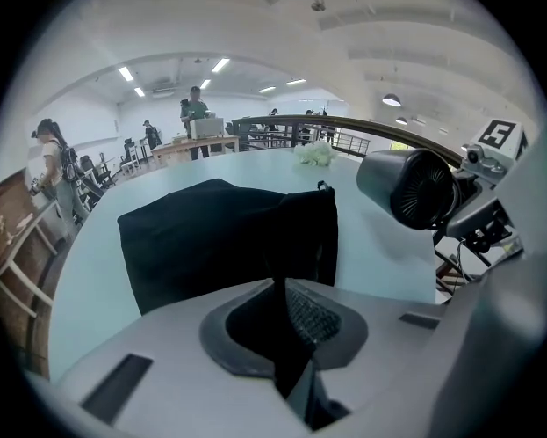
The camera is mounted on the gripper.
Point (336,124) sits 79 cm from the camera.
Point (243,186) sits 30 cm from the camera.
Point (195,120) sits 130 cm from the camera.
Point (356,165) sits 55 cm from the camera.
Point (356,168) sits 52 cm from the camera.
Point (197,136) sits 143 cm from the camera.
